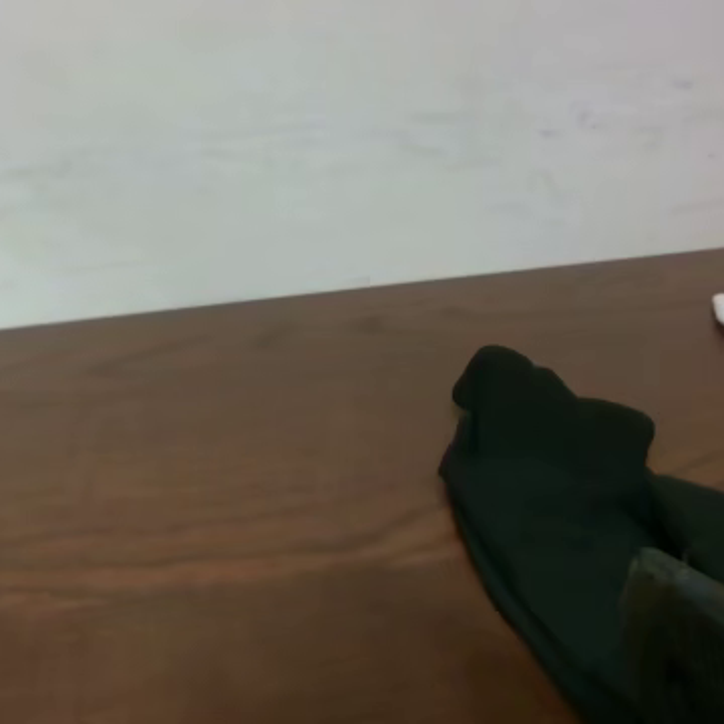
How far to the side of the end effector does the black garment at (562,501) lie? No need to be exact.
To line the gripper up with the black garment at (562,501), it needs to move 123 millimeters right.
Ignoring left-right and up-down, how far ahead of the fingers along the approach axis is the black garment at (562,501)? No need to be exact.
To be level with the black garment at (562,501), the gripper must still advance 182 millimeters.
